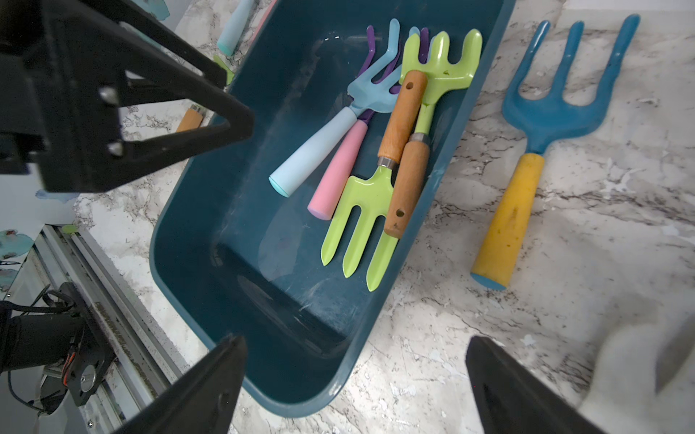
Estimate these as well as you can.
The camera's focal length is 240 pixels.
Q: Let me know the length of the yellow handle @ (526, 169).
[a] 4.0 inches
[b] 7.5 inches
A: [a]
Q: How far away does the wooden handle @ (411, 93) sit from the point where this was shot?
[a] 4.3 inches
[b] 8.4 inches
A: [b]
Q: How far is it from the yellow handle @ (526, 169) over to the light blue hand rake @ (323, 146)?
[a] 3.5 inches
[b] 6.5 inches
A: [b]
